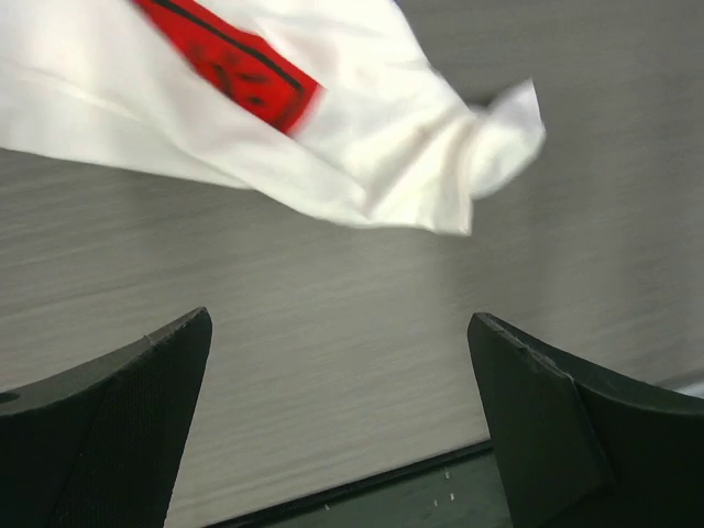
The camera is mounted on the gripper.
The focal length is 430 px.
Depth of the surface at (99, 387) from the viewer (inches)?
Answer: 3.2
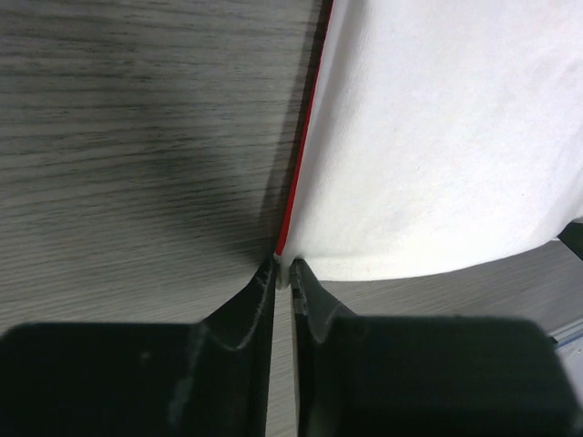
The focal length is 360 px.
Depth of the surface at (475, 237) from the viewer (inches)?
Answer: 7.6
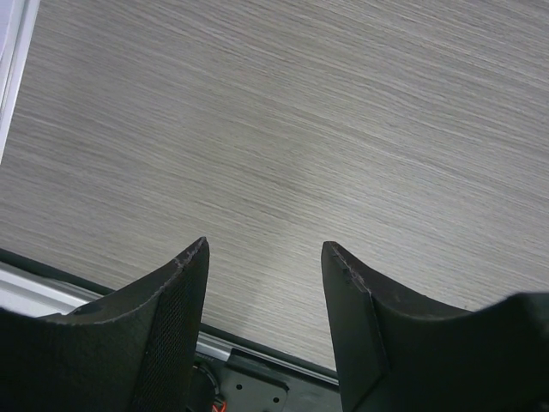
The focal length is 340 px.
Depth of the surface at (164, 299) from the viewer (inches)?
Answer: 3.4
